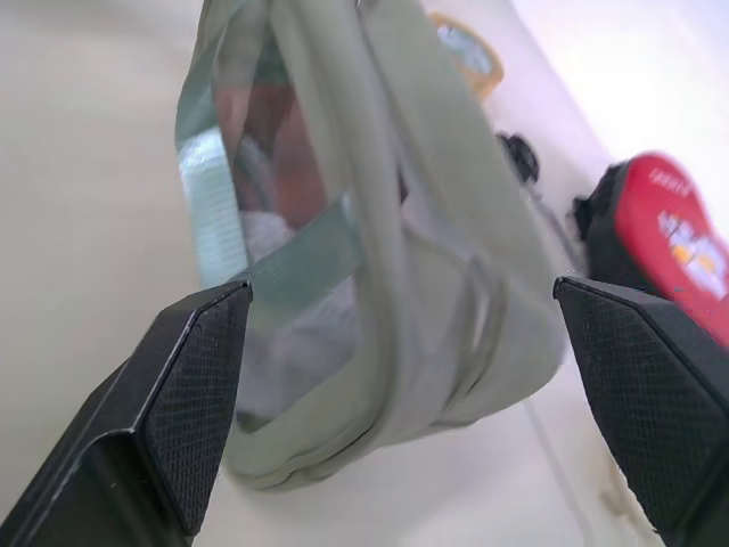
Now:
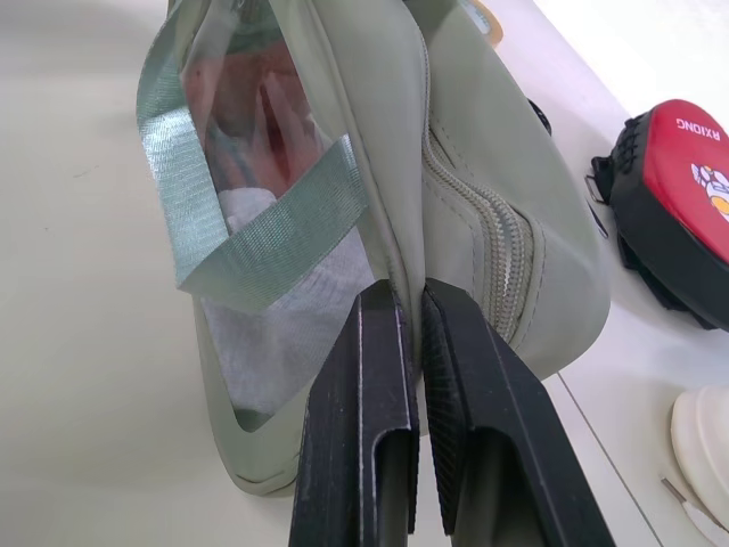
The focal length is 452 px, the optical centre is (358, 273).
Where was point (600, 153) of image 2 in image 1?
[582, 192]
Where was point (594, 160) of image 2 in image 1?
[575, 200]
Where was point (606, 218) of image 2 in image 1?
[582, 253]
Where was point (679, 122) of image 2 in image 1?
[653, 175]
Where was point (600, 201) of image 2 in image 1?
[579, 236]
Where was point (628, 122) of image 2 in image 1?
[608, 169]
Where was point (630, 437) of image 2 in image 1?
[578, 454]
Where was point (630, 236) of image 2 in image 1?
[598, 274]
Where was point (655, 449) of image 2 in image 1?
[598, 466]
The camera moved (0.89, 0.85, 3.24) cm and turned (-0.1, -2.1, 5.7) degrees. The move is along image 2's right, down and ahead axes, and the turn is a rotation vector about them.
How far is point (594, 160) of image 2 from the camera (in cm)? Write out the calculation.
Match in image 1: (575, 200)
Lens distortion: small
With the camera's turn undone = (575, 200) rotated by (0.1, 2.1, -5.7) degrees = (587, 175)
Shift in y = 175 - 160 = 15 px
Pixels from centre = 175 - 273 = -98 px
Depth = (focal length * move down - pixels from centre * move ahead) / shift = (452 * 0.85 - (-98) * 3.24) / 15 = (384.2 - (-317.52)) / 15 = 701.72 / 15 = 46.8 cm
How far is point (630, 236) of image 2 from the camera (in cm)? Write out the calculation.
Match in image 1: (598, 274)
Lens distortion: small
With the camera's turn undone = (598, 274) rotated by (0.1, 2.1, -5.7) degrees = (618, 248)
Shift in x = 618 - 630 = -12 px
Pixels from centre = 618 - 358 = 260 px
Depth = (focal length * move right - pixels from centre * move ahead) / shift = (452 * 0.89 - 260 * 3.24) / (-12) = (402.28 - 842.4) / (-12) = -440.12 / (-12) = 36.7 cm
